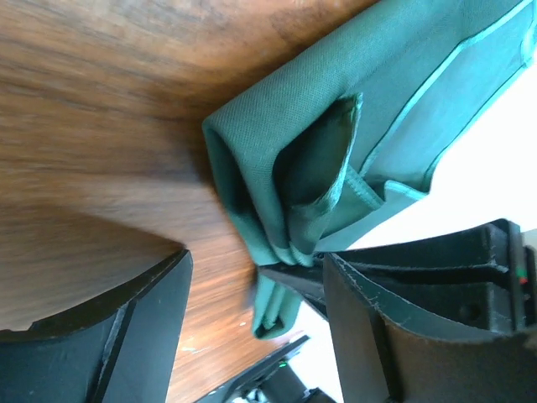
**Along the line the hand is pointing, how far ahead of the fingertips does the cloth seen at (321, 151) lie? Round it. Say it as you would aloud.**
One centimetre.

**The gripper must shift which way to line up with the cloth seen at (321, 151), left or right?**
Right.

